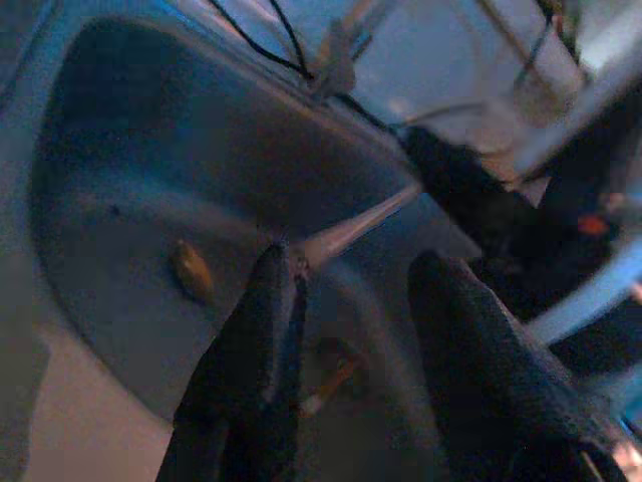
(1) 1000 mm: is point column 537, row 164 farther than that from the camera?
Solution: No.
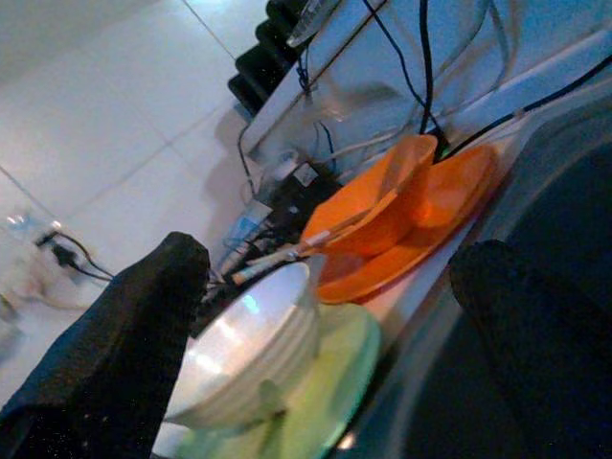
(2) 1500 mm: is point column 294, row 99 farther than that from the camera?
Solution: No.
